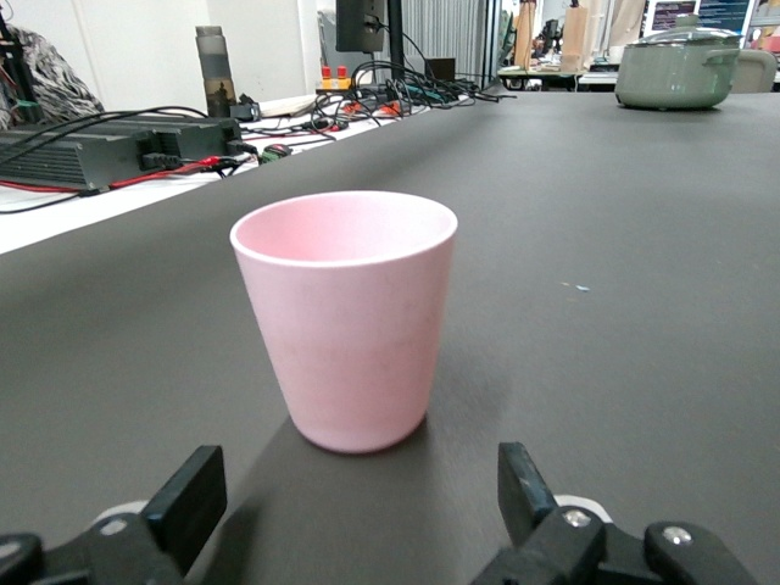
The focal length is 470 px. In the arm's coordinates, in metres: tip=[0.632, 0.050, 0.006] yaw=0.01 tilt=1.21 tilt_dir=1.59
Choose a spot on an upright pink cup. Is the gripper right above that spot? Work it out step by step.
Upright pink cup: at (346, 318)
Spot straight below the gripper: (364, 476)
Gap right in the picture: about 0.000 m
Gap up in the picture: about 0.000 m
Picture right, in the arm's axes = (cos(yaw), sin(yaw)) = (cos(0.01), sin(0.01)) = (1.000, 0.010)
Picture up, in the arm's axes = (-sin(yaw), cos(yaw)) = (-0.010, 1.000)
Move = gap right * picture right + gap up * picture up = 0.000 * (1.000, 0.010) + 0.000 * (-0.010, 1.000) = (0.000, 0.000) m
New position = tip + move = (0.632, 0.050) + (0.000, 0.000) = (0.632, 0.050) m
Distance to move = sqrt(0.000^2 + 0.000^2) = 0.000 m
Lined up (within 0.02 m)? 0.000 < 0.02, so yes
